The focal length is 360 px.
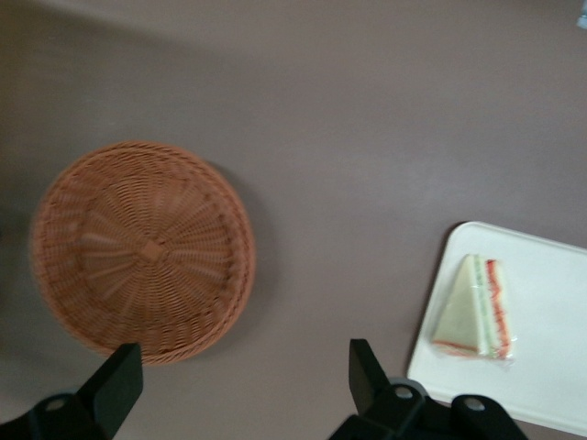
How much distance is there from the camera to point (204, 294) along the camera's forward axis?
1.653 feet

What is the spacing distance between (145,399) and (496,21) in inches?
28.90

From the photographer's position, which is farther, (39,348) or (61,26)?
(39,348)

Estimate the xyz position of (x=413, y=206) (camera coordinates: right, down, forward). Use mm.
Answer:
(165, -25, 500)

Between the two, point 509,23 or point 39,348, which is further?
point 39,348

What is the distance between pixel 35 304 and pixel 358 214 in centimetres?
49.1

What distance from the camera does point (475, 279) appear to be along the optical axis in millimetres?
501

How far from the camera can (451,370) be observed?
517 mm

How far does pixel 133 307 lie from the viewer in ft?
1.669

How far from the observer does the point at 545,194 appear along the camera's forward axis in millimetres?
495

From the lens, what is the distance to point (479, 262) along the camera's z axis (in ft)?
1.643

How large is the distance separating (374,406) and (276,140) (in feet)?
1.417

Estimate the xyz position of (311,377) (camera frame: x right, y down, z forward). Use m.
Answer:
(0.023, 0.225, 0.523)

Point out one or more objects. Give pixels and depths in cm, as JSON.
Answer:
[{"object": "cream tray", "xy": [550, 367], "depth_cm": 51.4}, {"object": "round reddish-brown basket", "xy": [142, 247], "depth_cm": 50.1}, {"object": "sandwich", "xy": [476, 306], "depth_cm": 49.4}]

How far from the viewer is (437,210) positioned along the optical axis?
0.500 metres

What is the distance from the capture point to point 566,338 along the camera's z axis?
0.511m

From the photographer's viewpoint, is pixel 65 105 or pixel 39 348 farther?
pixel 39 348

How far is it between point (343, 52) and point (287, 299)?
353 mm
